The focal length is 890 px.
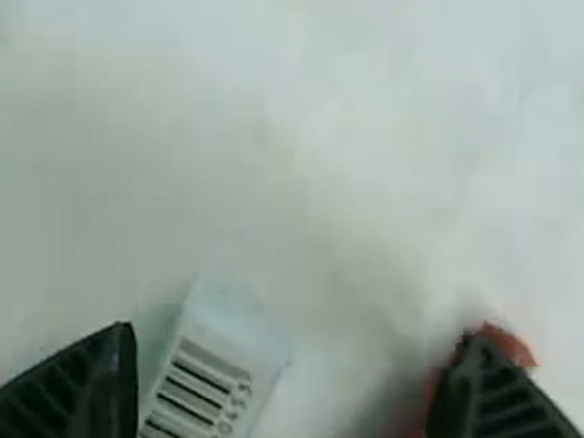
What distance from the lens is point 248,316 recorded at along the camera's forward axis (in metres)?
0.14

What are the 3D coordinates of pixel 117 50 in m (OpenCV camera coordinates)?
(-0.027, -0.026, 0.136)

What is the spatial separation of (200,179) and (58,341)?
0.04m

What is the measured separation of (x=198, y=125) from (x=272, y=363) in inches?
1.48

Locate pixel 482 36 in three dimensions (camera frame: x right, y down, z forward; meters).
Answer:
(0.027, -0.027, 0.134)

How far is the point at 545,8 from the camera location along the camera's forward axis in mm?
133

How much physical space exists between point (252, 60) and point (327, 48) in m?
0.01

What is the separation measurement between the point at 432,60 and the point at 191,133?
0.04m

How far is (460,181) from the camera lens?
135 millimetres

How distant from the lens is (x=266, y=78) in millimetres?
135

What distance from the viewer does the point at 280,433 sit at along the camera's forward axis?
13.9 centimetres

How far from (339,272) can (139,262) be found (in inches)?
1.22

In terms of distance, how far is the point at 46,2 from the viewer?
0.445ft

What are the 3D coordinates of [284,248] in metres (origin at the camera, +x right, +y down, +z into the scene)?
(-0.001, 0.005, 0.137)

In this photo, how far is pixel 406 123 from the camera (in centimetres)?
13.5

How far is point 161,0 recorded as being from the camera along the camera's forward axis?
13.5 centimetres

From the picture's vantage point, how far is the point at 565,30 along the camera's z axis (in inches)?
5.24
